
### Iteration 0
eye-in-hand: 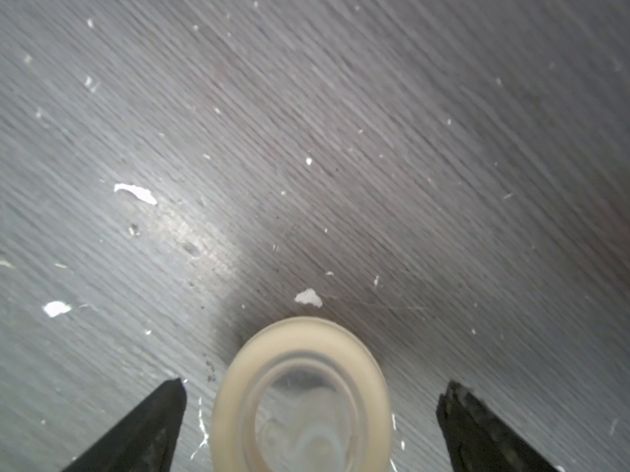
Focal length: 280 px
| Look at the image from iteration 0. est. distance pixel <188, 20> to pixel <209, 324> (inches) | 4.1 |

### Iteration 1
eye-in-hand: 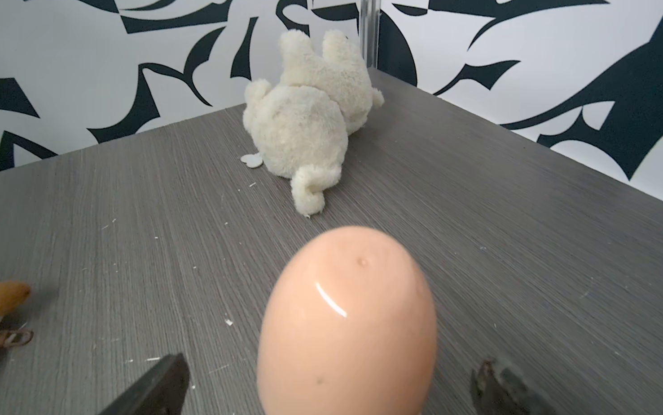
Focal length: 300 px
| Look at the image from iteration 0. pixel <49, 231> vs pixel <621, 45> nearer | pixel <621, 45> |
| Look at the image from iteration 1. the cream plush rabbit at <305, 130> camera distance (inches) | 12.5 |
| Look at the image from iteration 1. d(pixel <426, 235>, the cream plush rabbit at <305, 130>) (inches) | 6.3 |
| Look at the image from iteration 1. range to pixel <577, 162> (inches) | 14.9 |
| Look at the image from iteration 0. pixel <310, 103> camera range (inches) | 3.8 |
